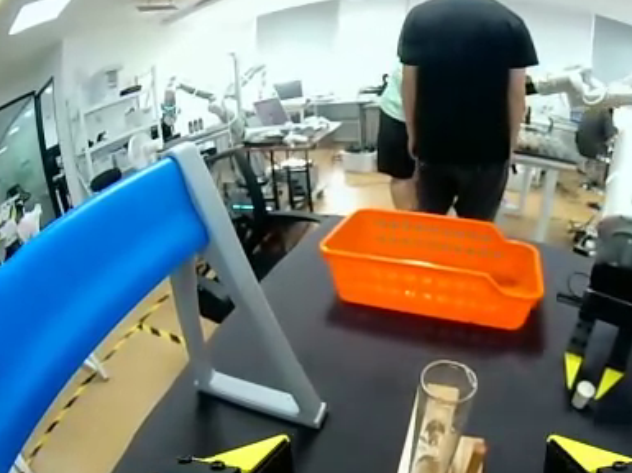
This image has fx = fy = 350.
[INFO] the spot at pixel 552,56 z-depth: 11.8 feet
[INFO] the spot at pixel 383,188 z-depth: 10.8 feet
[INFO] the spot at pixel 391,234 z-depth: 1.8 feet
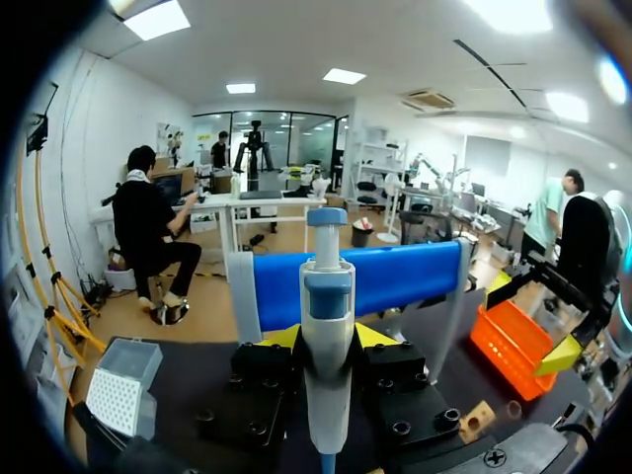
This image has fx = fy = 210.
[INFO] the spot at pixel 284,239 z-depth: 9.0 feet
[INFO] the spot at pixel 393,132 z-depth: 13.9 feet
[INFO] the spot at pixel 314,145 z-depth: 17.3 feet
